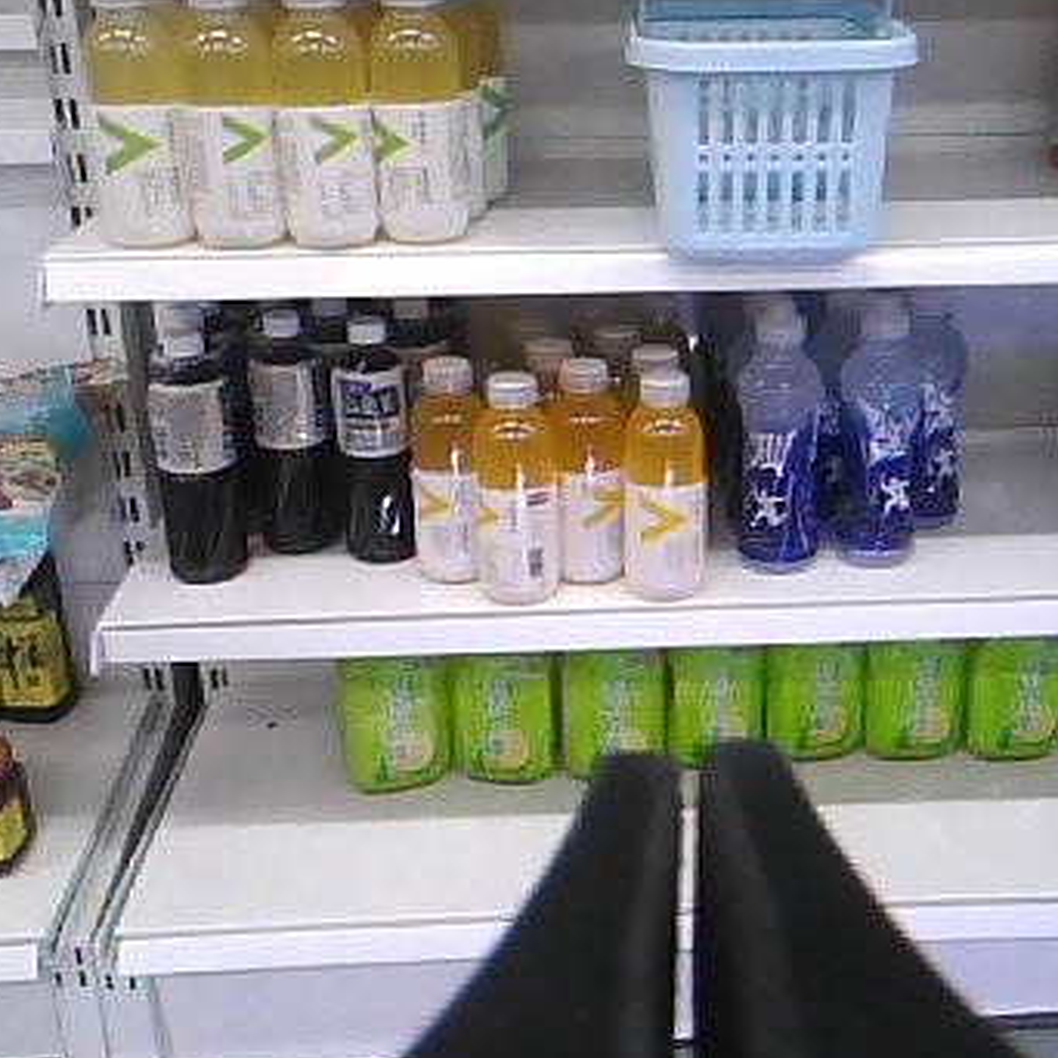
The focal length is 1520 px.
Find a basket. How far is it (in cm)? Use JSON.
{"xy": [768, 91], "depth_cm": 101.7}
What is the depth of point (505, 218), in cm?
120.2
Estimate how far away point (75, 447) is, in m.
1.33
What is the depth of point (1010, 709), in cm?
145.3
